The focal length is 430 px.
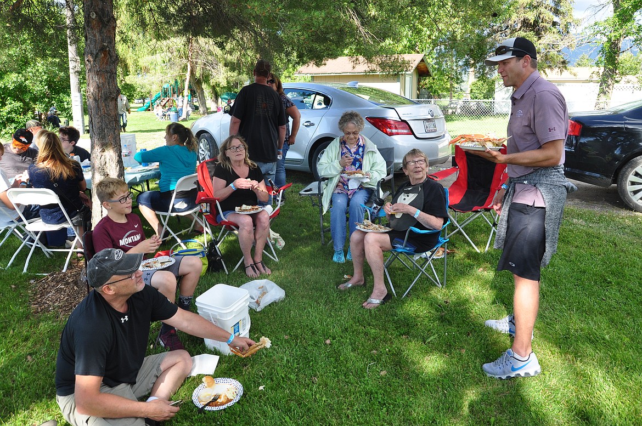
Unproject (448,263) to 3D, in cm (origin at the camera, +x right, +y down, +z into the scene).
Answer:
(126, 51, 428)

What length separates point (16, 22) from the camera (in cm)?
482

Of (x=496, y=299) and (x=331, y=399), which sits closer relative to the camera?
(x=331, y=399)

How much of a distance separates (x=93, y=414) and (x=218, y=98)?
3621 centimetres

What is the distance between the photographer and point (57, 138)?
4.19 m

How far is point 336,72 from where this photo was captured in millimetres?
24641

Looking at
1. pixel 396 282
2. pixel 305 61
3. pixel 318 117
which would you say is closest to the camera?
pixel 396 282

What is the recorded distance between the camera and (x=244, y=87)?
487 centimetres

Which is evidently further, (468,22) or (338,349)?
(468,22)

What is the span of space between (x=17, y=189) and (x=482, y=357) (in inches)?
160

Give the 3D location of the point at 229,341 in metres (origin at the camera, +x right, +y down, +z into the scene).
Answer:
(-0.53, 0.75, 2.51)

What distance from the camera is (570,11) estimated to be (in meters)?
25.3

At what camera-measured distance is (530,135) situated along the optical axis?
2445 mm

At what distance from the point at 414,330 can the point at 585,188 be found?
17.6 ft

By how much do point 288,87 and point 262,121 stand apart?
2.93 m

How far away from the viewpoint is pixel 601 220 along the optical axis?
17.4ft

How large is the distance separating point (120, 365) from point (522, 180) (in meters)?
2.41

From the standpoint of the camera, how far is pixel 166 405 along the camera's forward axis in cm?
219

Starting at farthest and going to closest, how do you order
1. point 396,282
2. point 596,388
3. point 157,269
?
point 396,282 → point 157,269 → point 596,388

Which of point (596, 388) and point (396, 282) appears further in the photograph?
point (396, 282)

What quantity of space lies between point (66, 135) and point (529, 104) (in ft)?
17.8

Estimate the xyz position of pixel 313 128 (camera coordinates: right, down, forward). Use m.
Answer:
(-0.13, -1.35, 6.91)

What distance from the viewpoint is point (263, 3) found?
3098mm
